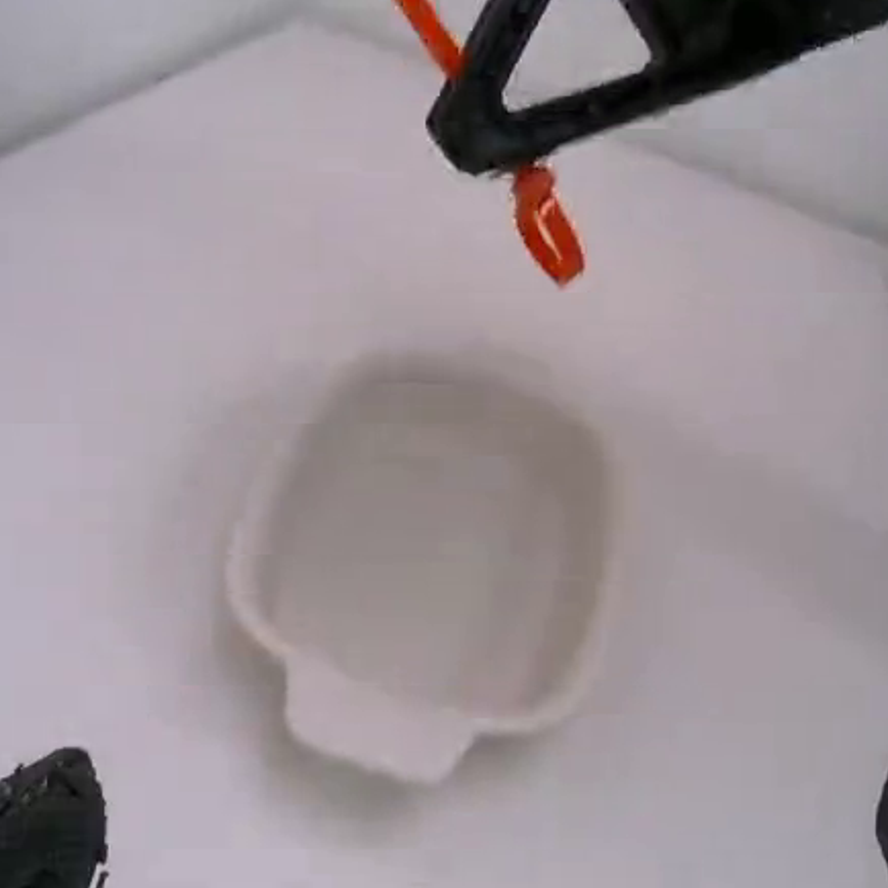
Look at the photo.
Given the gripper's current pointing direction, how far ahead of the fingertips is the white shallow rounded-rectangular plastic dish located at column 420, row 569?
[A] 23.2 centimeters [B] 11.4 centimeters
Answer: A
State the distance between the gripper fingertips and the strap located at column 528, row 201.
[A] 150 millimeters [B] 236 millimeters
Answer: A
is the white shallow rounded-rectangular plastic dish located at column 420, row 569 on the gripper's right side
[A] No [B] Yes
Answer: A
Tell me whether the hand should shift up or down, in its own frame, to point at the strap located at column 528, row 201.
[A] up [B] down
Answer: A
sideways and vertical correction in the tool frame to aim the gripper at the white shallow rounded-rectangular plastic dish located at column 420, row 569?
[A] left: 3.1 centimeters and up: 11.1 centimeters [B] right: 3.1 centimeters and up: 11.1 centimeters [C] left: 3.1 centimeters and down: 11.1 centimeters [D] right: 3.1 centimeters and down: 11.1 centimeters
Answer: C
